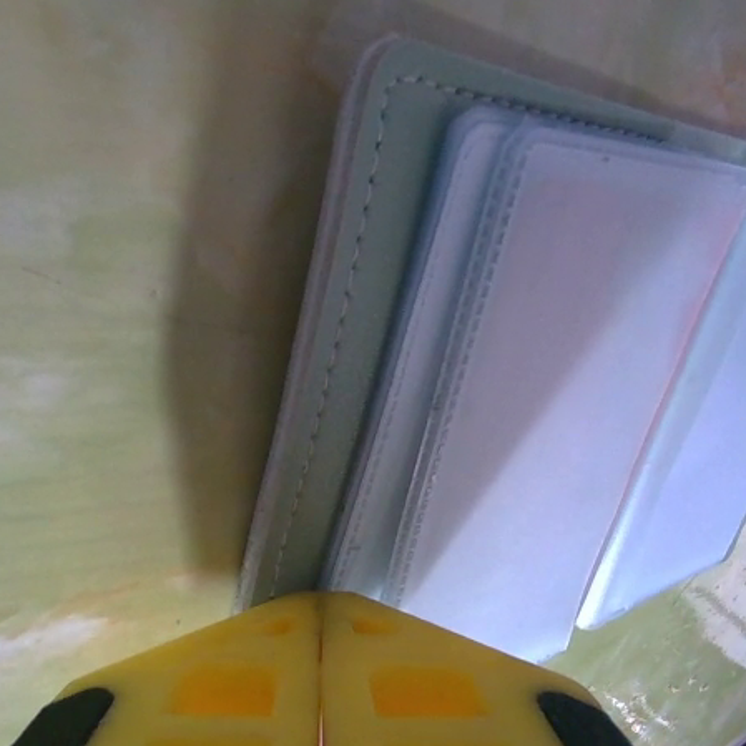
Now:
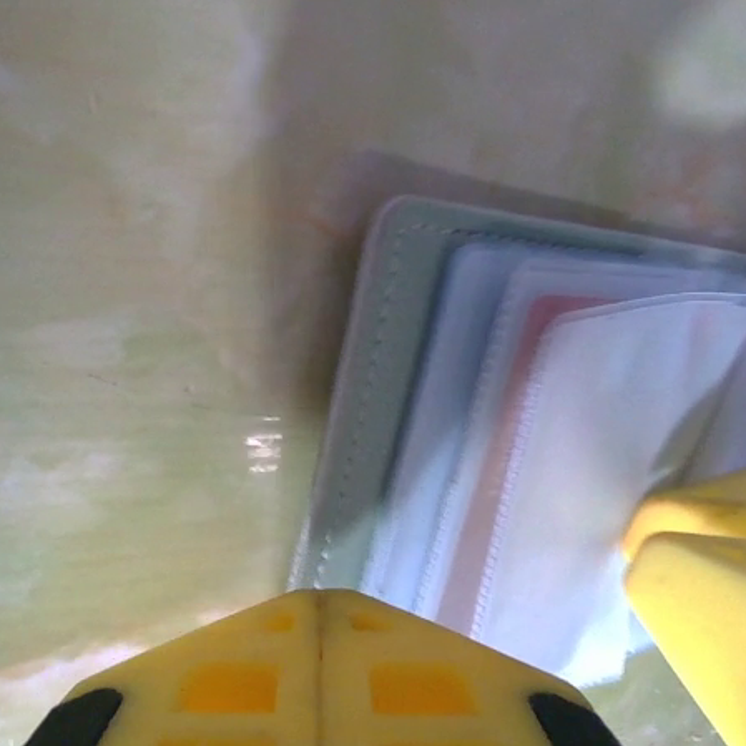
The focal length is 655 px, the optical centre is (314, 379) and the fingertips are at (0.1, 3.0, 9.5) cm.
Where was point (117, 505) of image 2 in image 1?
[66, 444]
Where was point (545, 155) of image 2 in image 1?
[584, 20]
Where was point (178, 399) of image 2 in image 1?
[143, 306]
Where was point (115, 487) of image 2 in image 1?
[63, 421]
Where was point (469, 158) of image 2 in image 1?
[501, 14]
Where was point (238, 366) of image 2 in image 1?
[218, 265]
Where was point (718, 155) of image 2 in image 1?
out of view
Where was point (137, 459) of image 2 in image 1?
[91, 384]
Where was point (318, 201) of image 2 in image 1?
[318, 48]
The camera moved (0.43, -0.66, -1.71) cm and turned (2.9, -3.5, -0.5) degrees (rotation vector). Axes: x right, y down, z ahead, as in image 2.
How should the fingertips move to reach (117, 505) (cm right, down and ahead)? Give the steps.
Match in image 1: (66, 444)
Lens distortion: small
With the camera's turn undone = (66, 444) rotated by (-2.9, 3.5, 0.5) degrees = (109, 474)
Disparity in y = 474 - 505 = -31 px
Pixels from centre = 474 - 379 = 95 px
Depth = (focal length * move down - pixels from centre * move ahead) / disparity = (655 * (-0.66) - 95 * (-1.71)) / (-31) = (-432.3 - (-162.45)) / (-31) = -269.85 / (-31) = 8.7 cm
Right of the camera = (x - centre x) * depth / focal length = (117 - 314) * 8.7 / 655 = -2.6 cm
Down from the camera = (y - centre y) * depth / focal length = (505 - 379) * 8.7 / 655 = 1.7 cm
Offset = (right, down, depth) - fingertips = (-2.6, 1.7, 8.7) - (0.1, 3.0, 9.5) = (-2.7, -1.3, -0.8) cm
If I closed now, would that point be between the fingertips? maybe
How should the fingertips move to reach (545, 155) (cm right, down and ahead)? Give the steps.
Match in image 1: (584, 20)
Lens distortion: small
With the camera's turn undone = (584, 20) rotated by (-2.9, 3.5, 0.5) degrees = (627, 55)
Disparity in y = 55 - 155 = -100 px
Pixels from centre = 55 - 379 = -324 px
Depth = (focal length * move down - pixels from centre * move ahead) / disparity = (655 * (-0.66) - (-324) * (-1.71)) / (-100) = (-432.3 - 554.04) / (-100) = -986.34 / (-100) = 9.9 cm
Right of the camera = (x - centre x) * depth / focal length = (545 - 314) * 9.9 / 655 = 3.5 cm
Down from the camera = (y - centre y) * depth / focal length = (155 - 379) * 9.9 / 655 = -3.4 cm
Offset = (right, down, depth) - fingertips = (3.5, -3.4, 9.9) - (0.1, 3.0, 9.5) = (3.4, -6.4, 0.4) cm
If I closed now, would that point be between the fingertips? no
